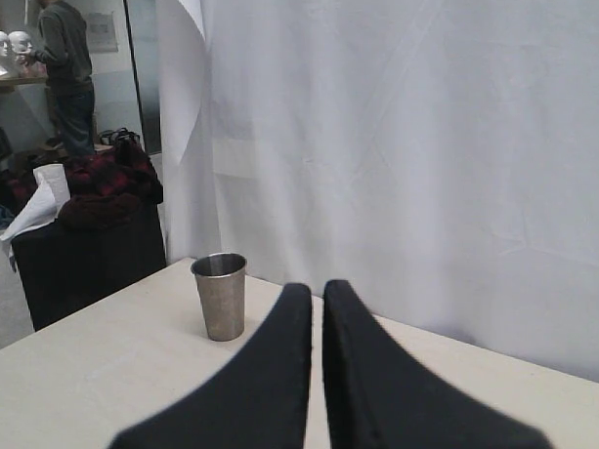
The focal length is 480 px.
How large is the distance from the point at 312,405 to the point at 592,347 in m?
0.385

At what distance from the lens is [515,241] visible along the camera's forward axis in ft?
2.221

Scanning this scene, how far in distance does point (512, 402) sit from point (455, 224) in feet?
0.817

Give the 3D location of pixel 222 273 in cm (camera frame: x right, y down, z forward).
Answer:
(-13.5, 8.6, 84.5)

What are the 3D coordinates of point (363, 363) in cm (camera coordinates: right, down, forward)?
(1.0, 2.2, 7.8)

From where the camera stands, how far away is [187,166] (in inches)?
42.03

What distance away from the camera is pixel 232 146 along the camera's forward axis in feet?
3.163

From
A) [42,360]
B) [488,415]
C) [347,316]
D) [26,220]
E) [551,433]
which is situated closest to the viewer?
[488,415]

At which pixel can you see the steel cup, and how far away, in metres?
(220, 295), 0.781 metres

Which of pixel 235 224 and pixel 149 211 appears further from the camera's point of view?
pixel 149 211

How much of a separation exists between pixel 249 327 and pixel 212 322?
0.065 m

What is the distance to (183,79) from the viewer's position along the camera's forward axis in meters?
0.976

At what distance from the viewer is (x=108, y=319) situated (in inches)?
34.37

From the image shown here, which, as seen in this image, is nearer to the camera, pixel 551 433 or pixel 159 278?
pixel 551 433

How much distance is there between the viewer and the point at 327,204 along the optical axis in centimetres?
85.7

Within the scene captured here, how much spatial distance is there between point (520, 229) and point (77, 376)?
0.670 meters

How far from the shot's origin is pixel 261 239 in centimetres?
99.2

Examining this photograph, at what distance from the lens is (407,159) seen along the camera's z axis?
735 millimetres
